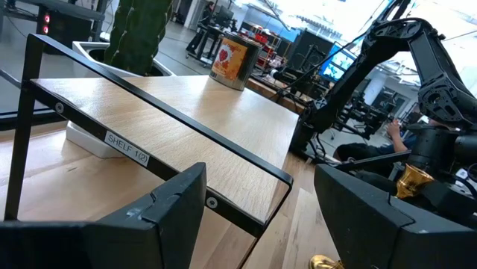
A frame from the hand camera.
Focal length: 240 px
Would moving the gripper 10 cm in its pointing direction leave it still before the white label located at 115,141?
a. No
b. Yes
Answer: a. No
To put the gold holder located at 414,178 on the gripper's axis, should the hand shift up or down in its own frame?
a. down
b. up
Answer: a. down
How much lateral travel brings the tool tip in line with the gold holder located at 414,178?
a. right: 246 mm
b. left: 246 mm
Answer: a. right: 246 mm
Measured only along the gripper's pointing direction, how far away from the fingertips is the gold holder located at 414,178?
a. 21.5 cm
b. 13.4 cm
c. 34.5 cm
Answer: a. 21.5 cm
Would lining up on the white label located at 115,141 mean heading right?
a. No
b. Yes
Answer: a. No
